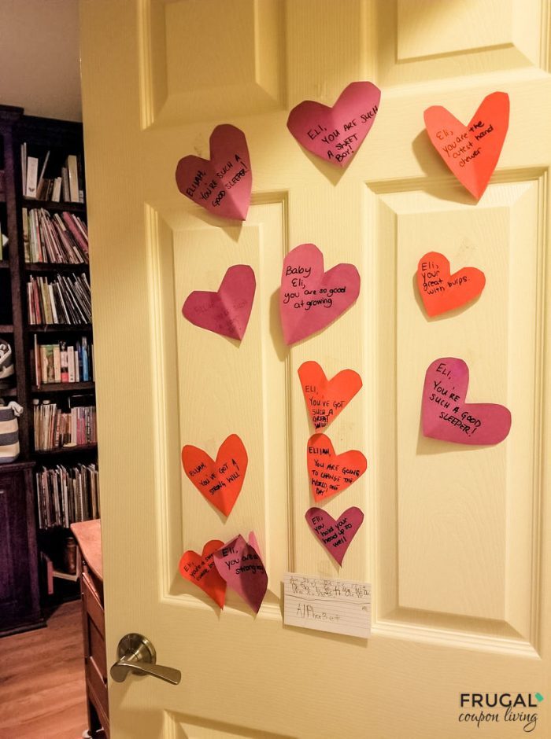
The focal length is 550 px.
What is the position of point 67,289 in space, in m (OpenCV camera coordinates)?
(-1.17, -0.45, 3.11)

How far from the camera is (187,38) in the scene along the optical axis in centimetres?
87

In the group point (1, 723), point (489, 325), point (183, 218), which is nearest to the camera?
point (489, 325)

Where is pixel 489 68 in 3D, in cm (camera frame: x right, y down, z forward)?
(29, -40, 74)

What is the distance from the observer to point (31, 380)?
10.0ft

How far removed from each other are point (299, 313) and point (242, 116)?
316mm

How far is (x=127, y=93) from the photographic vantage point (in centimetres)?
91

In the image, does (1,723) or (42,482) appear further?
(42,482)

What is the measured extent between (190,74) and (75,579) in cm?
303

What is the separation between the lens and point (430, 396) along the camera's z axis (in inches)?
31.4

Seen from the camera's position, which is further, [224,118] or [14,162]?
[14,162]

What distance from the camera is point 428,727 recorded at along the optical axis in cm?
82

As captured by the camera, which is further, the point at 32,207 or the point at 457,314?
the point at 32,207

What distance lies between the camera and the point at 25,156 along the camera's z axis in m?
2.97

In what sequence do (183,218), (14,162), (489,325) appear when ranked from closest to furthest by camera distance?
1. (489,325)
2. (183,218)
3. (14,162)

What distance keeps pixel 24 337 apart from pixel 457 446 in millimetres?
2726

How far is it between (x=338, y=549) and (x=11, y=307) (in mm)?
2774

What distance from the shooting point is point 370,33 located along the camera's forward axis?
790 mm

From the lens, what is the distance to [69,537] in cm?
317

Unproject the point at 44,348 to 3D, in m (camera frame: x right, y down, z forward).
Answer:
(-1.28, -0.12, 3.06)

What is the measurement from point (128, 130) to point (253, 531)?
691 millimetres

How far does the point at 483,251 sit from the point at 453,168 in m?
0.12

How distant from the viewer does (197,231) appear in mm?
891
